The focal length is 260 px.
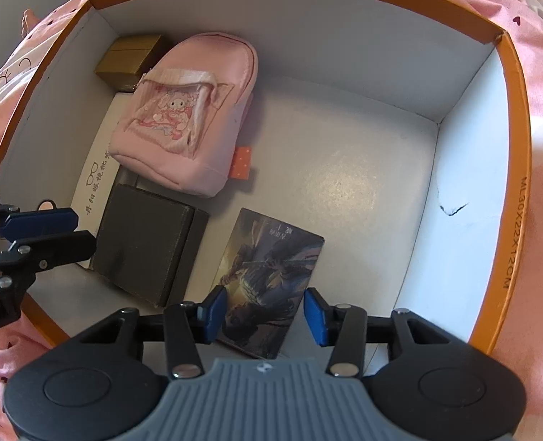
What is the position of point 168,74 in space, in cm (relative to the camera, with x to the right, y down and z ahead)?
(-6.4, -9.2, 14.2)

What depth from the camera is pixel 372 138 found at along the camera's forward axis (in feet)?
0.577

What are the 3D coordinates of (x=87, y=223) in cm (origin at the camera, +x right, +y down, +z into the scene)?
(-14.4, 0.1, 17.5)

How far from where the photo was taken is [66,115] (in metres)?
0.164

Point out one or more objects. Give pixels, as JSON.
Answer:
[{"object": "orange-rimmed box", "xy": [518, 189]}, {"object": "photo card box", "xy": [267, 275]}]

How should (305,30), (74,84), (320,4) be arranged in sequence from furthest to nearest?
(74,84), (305,30), (320,4)

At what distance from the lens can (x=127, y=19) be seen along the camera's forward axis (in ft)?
0.489

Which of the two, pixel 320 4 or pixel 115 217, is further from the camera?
pixel 115 217

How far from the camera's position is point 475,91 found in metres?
0.109

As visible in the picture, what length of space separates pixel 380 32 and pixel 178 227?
166 millimetres

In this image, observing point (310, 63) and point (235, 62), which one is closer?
point (235, 62)

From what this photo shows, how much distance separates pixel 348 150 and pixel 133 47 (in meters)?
0.185

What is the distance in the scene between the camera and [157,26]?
156 millimetres

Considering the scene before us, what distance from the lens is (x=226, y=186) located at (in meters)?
0.188

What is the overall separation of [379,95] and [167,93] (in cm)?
14.6

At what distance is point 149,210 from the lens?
0.163 meters

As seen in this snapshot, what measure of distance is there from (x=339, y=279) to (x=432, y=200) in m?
0.083

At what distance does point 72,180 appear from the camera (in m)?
0.192
